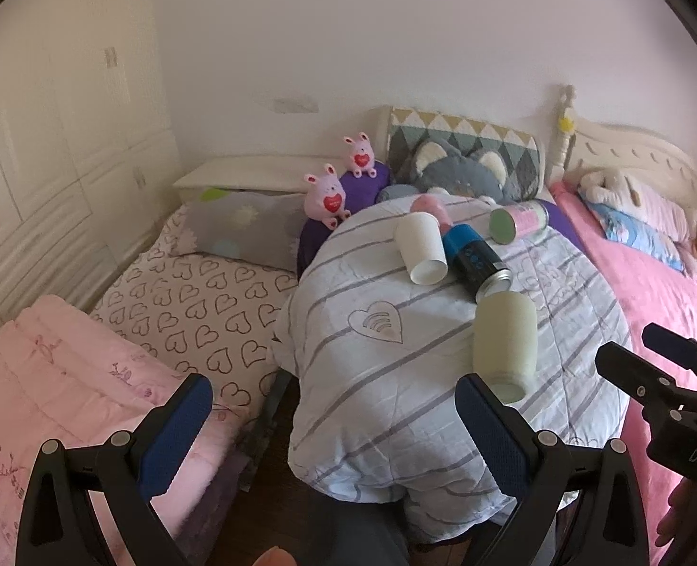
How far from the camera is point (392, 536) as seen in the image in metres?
0.31

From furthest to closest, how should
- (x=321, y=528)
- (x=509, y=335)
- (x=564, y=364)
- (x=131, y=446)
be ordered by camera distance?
(x=321, y=528) > (x=564, y=364) > (x=509, y=335) > (x=131, y=446)

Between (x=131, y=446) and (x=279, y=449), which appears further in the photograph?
(x=279, y=449)

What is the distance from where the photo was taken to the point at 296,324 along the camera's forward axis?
0.40 metres

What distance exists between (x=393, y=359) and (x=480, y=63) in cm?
129.9

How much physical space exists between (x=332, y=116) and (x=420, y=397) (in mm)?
1381

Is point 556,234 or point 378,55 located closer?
point 556,234

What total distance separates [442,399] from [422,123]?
111.7 centimetres

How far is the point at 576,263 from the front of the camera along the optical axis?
440 mm

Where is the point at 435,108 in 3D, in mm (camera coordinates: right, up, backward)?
(401, 786, -1115)

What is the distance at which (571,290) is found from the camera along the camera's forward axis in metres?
0.39

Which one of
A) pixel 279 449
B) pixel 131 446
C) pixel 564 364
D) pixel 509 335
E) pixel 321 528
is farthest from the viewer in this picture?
pixel 279 449

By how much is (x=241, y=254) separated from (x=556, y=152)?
4.787ft

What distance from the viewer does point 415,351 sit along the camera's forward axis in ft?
1.03

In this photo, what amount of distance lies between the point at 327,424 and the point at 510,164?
3.808 ft

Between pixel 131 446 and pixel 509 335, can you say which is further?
pixel 509 335

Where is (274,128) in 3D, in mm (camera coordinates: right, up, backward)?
(-388, 841, -1398)

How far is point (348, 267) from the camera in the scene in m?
0.42

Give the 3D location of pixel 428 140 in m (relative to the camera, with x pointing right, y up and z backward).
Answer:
(0.316, 0.557, -1.024)

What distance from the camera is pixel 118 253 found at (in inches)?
53.38

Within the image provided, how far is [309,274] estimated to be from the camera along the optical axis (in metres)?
0.42

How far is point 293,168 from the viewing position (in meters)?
1.35

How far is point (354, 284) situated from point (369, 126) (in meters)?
1.16
